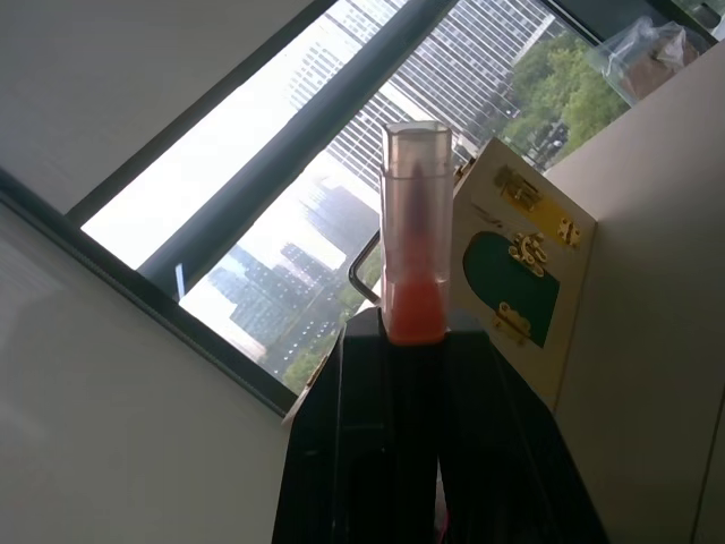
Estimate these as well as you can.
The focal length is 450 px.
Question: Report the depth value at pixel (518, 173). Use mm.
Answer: Roughly 390 millimeters

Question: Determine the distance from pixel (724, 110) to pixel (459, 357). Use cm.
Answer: Roughly 42.8 centimeters

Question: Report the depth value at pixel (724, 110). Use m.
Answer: Roughly 0.360 meters

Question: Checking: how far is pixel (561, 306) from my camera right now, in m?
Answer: Roughly 0.350 meters

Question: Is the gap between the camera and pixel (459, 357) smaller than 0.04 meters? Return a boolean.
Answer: False

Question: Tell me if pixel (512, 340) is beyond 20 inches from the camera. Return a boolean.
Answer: False

